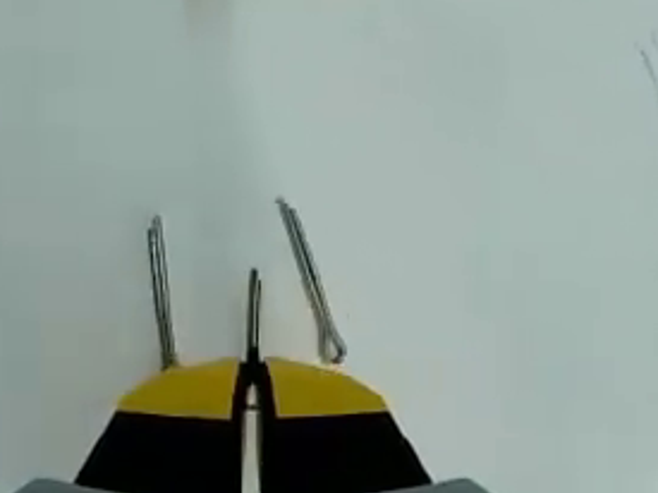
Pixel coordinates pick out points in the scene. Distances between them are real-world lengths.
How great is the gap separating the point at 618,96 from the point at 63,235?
263mm

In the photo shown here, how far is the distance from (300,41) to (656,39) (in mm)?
248

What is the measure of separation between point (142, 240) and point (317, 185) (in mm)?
59

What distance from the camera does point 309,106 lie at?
0.171 m

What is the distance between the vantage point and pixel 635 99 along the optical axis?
235mm

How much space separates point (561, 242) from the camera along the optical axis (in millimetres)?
199

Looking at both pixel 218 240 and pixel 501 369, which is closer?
pixel 218 240

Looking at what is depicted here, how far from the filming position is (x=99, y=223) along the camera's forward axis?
0.143 m

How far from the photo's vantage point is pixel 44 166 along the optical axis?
5.47 inches

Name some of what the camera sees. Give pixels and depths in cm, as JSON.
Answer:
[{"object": "cotter pin", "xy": [252, 317], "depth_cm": 15.3}, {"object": "counter", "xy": [506, 151], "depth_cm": 19.6}]

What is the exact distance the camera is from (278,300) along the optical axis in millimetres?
157

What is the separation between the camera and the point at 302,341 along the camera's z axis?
0.518 ft

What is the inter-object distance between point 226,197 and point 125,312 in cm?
4.8

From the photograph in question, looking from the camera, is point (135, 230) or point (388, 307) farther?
point (388, 307)

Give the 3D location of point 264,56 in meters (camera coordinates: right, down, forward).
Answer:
(-0.022, -0.067, 0.169)

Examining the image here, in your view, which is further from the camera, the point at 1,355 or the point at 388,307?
the point at 388,307

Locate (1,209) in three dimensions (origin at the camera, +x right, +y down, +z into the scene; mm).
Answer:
(-100, -8, 132)

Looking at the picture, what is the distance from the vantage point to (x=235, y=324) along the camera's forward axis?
15.2cm
